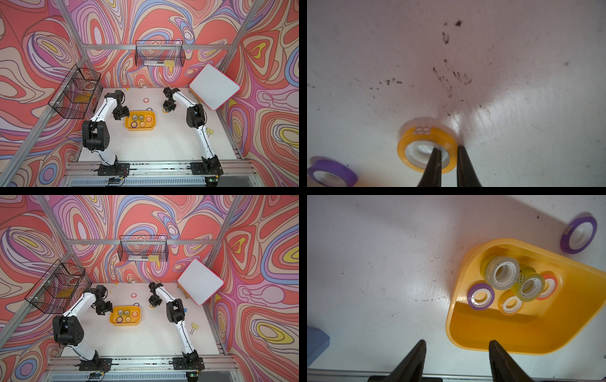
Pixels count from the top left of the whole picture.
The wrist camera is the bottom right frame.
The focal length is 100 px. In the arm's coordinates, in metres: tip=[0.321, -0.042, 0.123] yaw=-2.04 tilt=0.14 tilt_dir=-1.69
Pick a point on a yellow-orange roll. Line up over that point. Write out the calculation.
Yellow-orange roll: pixel (511, 303)
Spot straight below the gripper: (451, 312)
Error right in the image ≈ 0.132 m
Error up in the image ≈ -0.037 m (measured in the arm's xy plane; from this camera angle, the point appears above the landing spot)
Image right, in the arm's axes = (cos(yaw), sin(yaw)) = (cos(-2.04), sin(-2.04)) = (-0.452, -0.892)
Image up, in the arm's axes = (-sin(yaw), cos(yaw)) = (0.892, -0.452)
Move = error right · image right + error up · image up = 0.132 · (-0.452, -0.892) + (-0.037) · (0.892, -0.452) = (-0.093, -0.101) m
Goal = tip + move = (0.321, -0.042) + (-0.093, -0.101) = (0.228, -0.143) m
Length of the move = √((-0.093)² + (-0.101)²) = 0.137 m
Lined up before the move (within 0.02 m)? 0.137 ≥ 0.02, so no
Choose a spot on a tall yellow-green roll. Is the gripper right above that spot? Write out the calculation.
Tall yellow-green roll: pixel (531, 287)
Spot straight below the gripper: (451, 312)
Error right in the image ≈ 0.144 m
Error up in the image ≈ 0.009 m
Image right, in the arm's axes = (cos(yaw), sin(yaw)) = (cos(-2.04), sin(-2.04)) = (-0.452, -0.892)
Image up, in the arm's axes = (-sin(yaw), cos(yaw)) = (0.892, -0.452)
Move = error right · image right + error up · image up = 0.144 · (-0.452, -0.892) + 0.009 · (0.892, -0.452) = (-0.057, -0.133) m
Goal = tip + move = (0.321, -0.042) + (-0.057, -0.133) = (0.264, -0.175) m
Length of the move = √((-0.057)² + (-0.133)²) = 0.145 m
Lined up (within 0.02 m)? 0.145 ≥ 0.02, so no
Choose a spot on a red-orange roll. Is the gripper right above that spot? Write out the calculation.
Red-orange roll: pixel (549, 287)
Spot straight below the gripper: (451, 312)
Error right in the image ≈ 0.205 m
Error up in the image ≈ -0.005 m (measured in the arm's xy plane; from this camera angle, the point appears above the landing spot)
Image right, in the arm's axes = (cos(yaw), sin(yaw)) = (cos(-2.04), sin(-2.04)) = (-0.452, -0.892)
Image up, in the arm's axes = (-sin(yaw), cos(yaw)) = (0.892, -0.452)
Move = error right · image right + error up · image up = 0.205 · (-0.452, -0.892) + (-0.005) · (0.892, -0.452) = (-0.097, -0.181) m
Goal = tip + move = (0.321, -0.042) + (-0.097, -0.181) = (0.224, -0.223) m
Length of the move = √((-0.097)² + (-0.181)²) = 0.205 m
Lined up (within 0.02 m)? 0.205 ≥ 0.02, so no
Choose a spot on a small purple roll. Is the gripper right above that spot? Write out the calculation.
Small purple roll: pixel (480, 296)
Spot straight below the gripper: (451, 312)
Error right in the image ≈ 0.064 m
Error up in the image ≈ -0.016 m (measured in the arm's xy plane; from this camera angle, the point appears above the landing spot)
Image right, in the arm's axes = (cos(yaw), sin(yaw)) = (cos(-2.04), sin(-2.04)) = (-0.452, -0.892)
Image up, in the arm's axes = (-sin(yaw), cos(yaw)) = (0.892, -0.452)
Move = error right · image right + error up · image up = 0.064 · (-0.452, -0.892) + (-0.016) · (0.892, -0.452) = (-0.043, -0.050) m
Goal = tip + move = (0.321, -0.042) + (-0.043, -0.050) = (0.278, -0.092) m
Length of the move = √((-0.043)² + (-0.050)²) = 0.066 m
Lined up (within 0.02 m)? 0.066 ≥ 0.02, so no
